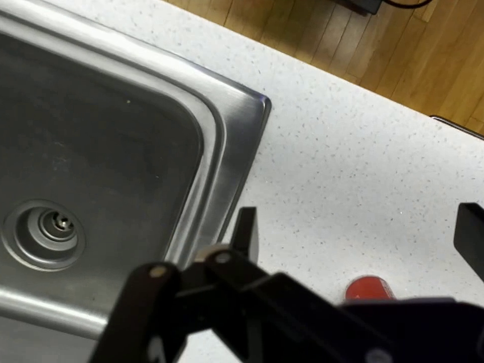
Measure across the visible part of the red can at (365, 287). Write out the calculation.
Actual size ≈ 5.1 cm
Opposite edges: (346, 288), (389, 287)
Apparent size = sqrt((389 - 346)^2 + (288 - 287)^2) = 43 px
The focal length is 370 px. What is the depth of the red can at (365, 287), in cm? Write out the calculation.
Distance from the camera = focal length * actual size / apparent size = 370 * 5.1 / 43 = 43.9 cm
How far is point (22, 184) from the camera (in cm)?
50.0
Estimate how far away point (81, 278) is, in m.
0.54
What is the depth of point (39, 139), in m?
0.48
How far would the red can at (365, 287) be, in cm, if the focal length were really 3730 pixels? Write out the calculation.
Distance from the camera = focal length * actual size / apparent size = 3730 * 5.1 / 43 = 442.4 cm
